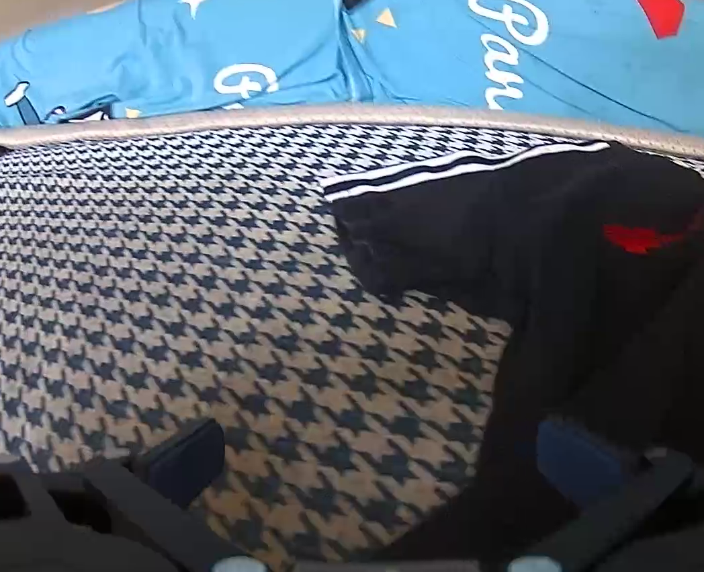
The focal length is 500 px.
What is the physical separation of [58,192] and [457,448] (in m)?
0.486

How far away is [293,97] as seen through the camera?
21.44 inches

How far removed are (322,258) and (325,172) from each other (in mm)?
119

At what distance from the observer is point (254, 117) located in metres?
0.539

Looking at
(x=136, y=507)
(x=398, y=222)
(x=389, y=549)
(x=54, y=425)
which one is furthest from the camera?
(x=398, y=222)

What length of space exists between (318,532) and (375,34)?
0.489 m

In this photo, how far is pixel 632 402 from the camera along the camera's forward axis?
20.8 centimetres

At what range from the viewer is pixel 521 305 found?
0.269 metres

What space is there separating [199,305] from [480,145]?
0.952ft

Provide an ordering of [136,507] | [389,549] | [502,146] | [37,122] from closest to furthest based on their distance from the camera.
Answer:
1. [136,507]
2. [389,549]
3. [502,146]
4. [37,122]

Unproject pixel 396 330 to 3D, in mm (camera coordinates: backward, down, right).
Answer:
(-275, 24, 24)

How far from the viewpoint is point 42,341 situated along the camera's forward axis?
0.948 ft

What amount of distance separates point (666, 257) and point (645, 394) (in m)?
0.127

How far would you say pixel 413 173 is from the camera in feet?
1.281

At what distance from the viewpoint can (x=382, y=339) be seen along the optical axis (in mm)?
270

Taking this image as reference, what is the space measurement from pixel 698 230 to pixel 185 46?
0.584 metres

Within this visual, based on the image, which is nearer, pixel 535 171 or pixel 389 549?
pixel 389 549

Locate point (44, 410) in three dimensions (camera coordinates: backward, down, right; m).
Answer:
(-0.241, 0.068, -0.177)

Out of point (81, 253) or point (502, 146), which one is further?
point (502, 146)

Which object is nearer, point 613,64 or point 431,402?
point 431,402

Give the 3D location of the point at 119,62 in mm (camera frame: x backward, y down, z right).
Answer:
(-573, -300, -316)

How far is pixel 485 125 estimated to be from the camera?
481mm

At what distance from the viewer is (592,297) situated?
26.5 cm
